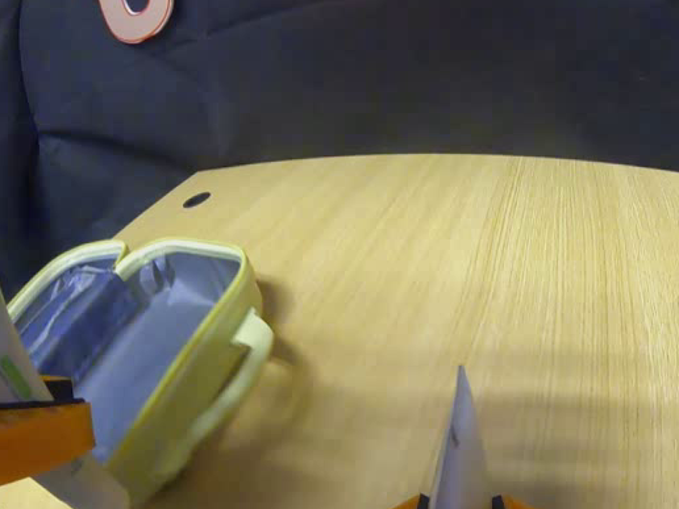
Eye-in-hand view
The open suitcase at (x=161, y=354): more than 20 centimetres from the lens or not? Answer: yep
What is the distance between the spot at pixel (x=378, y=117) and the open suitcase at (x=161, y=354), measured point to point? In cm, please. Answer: 47.9 centimetres
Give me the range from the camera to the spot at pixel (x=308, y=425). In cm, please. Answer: 29.0 centimetres
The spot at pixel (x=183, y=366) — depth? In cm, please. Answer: 27.9 centimetres
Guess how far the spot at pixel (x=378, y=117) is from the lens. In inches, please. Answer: 24.6 inches
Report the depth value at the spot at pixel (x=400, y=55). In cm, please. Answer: 52.6 centimetres
